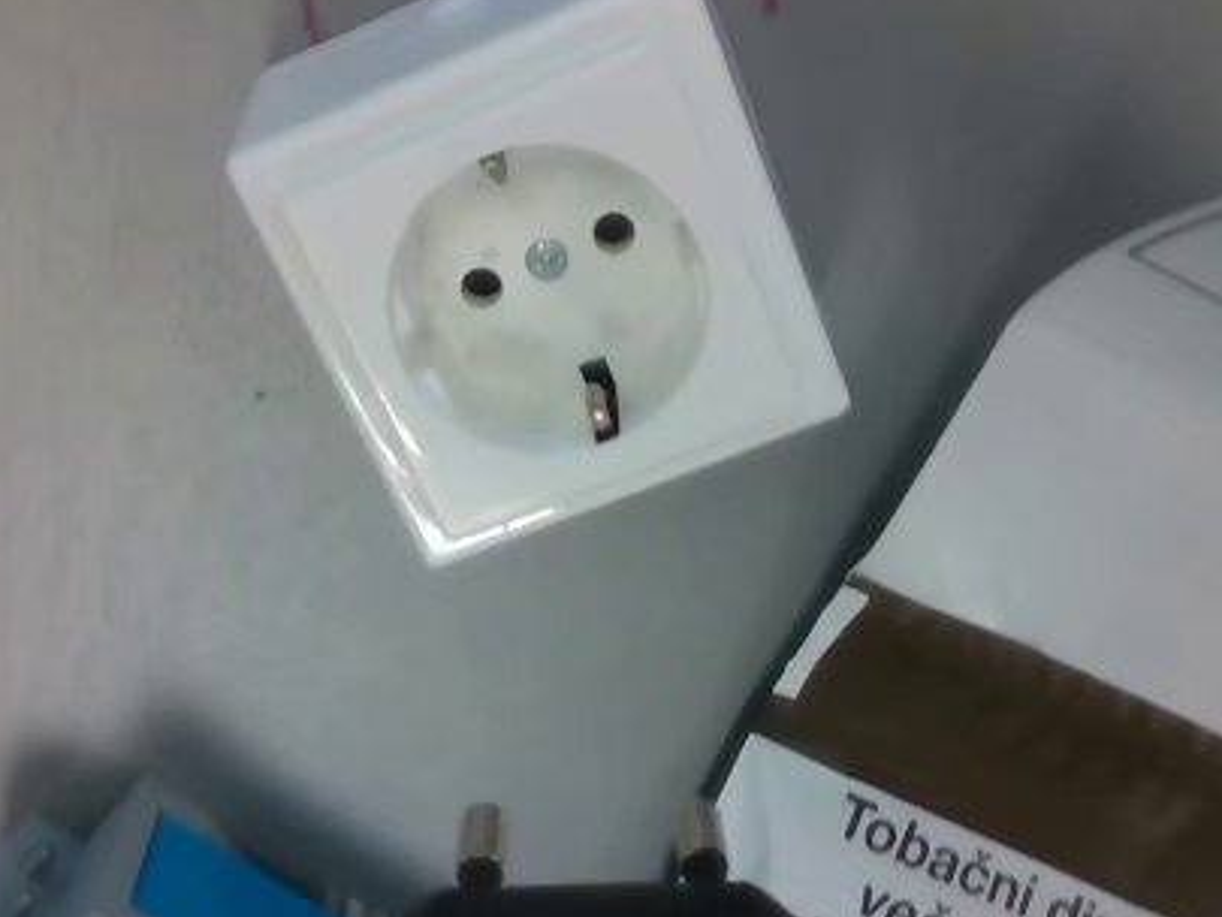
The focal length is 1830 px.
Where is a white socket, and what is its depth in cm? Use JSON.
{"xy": [505, 185], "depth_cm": 22.8}
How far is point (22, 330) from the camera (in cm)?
28.2
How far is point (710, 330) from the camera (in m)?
0.23
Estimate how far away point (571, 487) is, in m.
0.24
